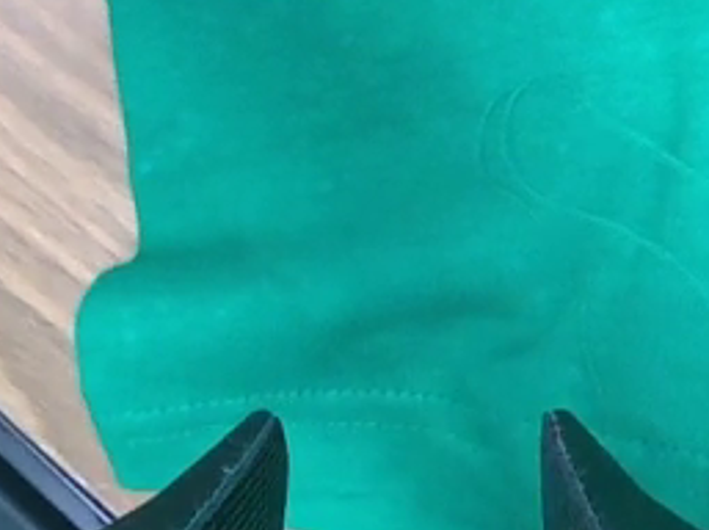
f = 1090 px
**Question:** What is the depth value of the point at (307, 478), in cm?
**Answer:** 20.4

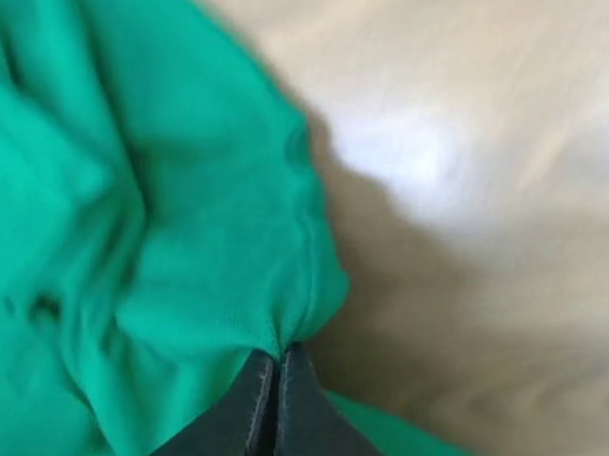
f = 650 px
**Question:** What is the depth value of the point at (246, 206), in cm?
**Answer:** 21.0

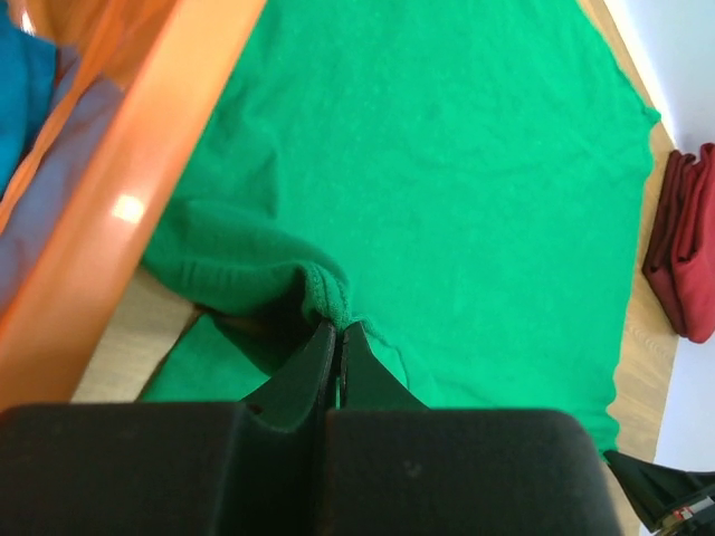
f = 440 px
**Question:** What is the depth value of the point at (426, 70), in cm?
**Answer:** 30.6

